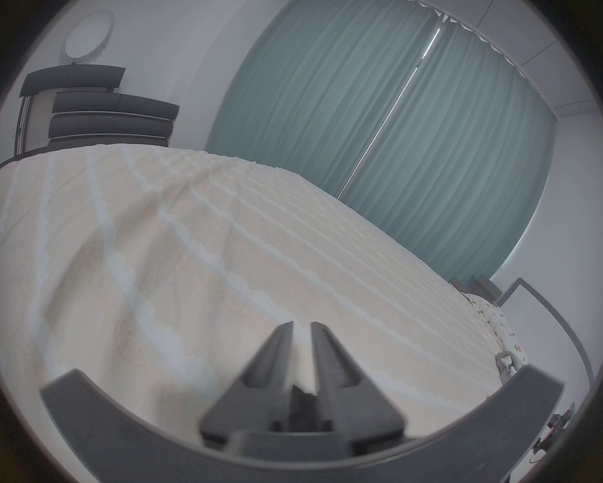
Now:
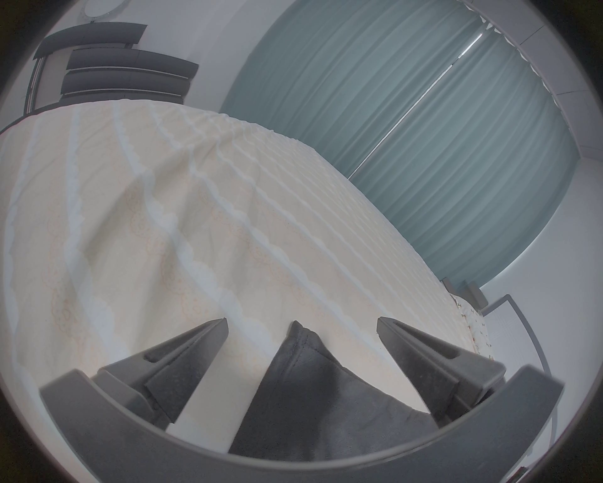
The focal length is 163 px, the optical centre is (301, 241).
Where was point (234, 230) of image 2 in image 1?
[205, 279]
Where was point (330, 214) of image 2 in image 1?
[322, 238]
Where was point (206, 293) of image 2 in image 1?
[170, 363]
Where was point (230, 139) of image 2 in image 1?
[207, 175]
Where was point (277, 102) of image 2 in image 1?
[258, 133]
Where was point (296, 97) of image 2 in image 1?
[275, 126]
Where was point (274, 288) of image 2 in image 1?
[257, 346]
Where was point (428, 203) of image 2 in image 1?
[422, 207]
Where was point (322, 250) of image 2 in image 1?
[316, 283]
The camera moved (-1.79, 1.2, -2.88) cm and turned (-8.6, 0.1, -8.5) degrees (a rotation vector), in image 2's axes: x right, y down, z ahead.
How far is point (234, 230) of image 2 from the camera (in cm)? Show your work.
In image 1: (205, 279)
Lens distortion: too large to triangulate
Depth: about 15.6 cm
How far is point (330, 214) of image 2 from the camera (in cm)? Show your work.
In image 1: (322, 238)
Lens distortion: small
With the camera's turn undone = (322, 238) rotated by (8.6, -0.1, 8.5) degrees = (324, 217)
Disparity in x = 324 - 330 = -6 px, too small to triangulate
Depth: about 35.1 cm
